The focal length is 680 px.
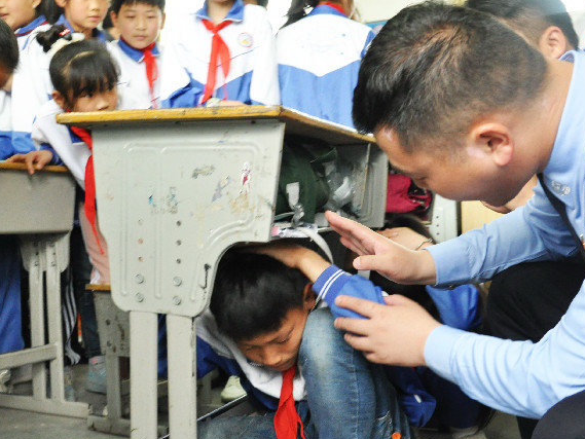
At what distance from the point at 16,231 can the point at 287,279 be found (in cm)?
102

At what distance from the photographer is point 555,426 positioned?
848mm

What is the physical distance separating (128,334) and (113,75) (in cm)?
86

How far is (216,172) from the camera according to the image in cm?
114

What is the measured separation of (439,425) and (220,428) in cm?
74

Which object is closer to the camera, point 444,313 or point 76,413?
point 444,313

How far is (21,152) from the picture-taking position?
2.39 meters

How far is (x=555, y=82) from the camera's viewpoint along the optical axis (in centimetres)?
89

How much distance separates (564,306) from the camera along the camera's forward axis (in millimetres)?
1204

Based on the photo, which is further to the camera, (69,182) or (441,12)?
(69,182)

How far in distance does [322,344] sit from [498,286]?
0.37 m

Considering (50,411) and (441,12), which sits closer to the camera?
(441,12)

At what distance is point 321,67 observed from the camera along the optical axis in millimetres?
2620

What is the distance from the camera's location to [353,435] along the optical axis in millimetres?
1242

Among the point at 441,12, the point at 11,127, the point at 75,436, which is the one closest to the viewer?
the point at 441,12

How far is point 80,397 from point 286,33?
5.16ft

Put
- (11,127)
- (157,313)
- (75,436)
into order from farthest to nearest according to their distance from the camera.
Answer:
(11,127) → (75,436) → (157,313)

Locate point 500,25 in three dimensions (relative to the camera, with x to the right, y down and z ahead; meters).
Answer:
(0.26, -0.25, 0.88)

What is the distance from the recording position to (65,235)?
216 cm

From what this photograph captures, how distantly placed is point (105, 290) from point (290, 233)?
825mm

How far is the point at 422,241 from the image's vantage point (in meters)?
1.85

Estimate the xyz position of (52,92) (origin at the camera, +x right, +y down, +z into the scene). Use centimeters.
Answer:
(-85, -45, 238)

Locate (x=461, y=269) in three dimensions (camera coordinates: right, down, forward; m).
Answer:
(0.33, 0.10, 1.33)
